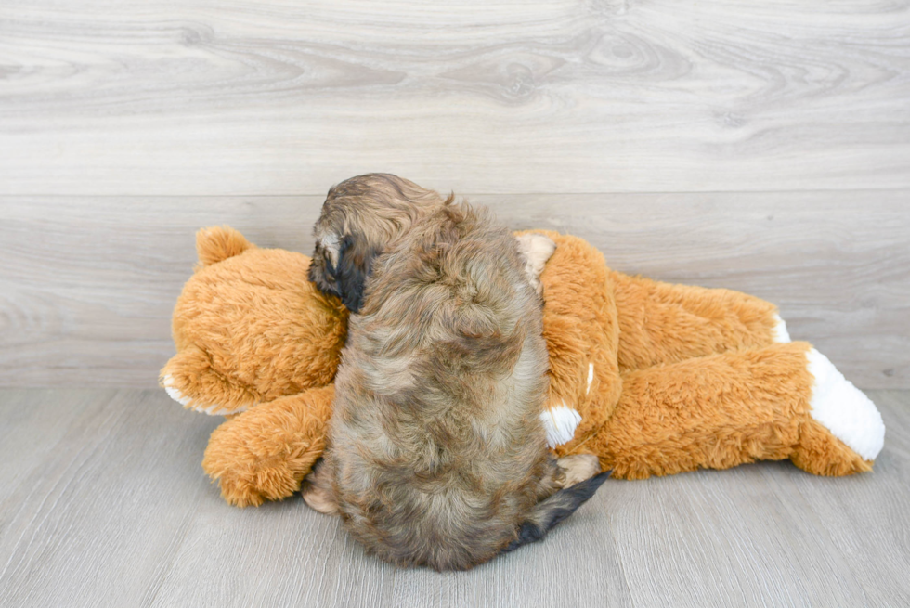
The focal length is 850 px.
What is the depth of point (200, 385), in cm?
60.1
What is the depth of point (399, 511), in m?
0.526
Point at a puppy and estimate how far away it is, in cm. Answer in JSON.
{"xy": [435, 381], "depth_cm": 52.4}
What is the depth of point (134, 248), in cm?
71.3
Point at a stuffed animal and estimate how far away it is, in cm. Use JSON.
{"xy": [595, 344], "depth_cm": 60.2}
